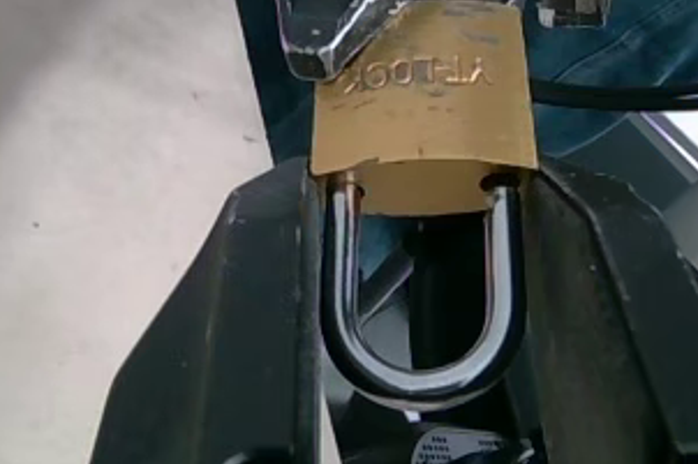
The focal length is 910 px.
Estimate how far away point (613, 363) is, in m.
0.07
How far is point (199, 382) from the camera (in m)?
0.07
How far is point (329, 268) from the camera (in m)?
0.09
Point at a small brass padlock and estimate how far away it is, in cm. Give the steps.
Location: (421, 107)
Opposite edges: (313, 119), (529, 98)
Size in pixels = sqrt((529 - 313)**2 + (119 - 98)**2) = 217 px
Actual size ~ 2.3 cm
Distance = focal length * actual size / size in pixels = 910 * 2.3 / 217 = 9.6 cm
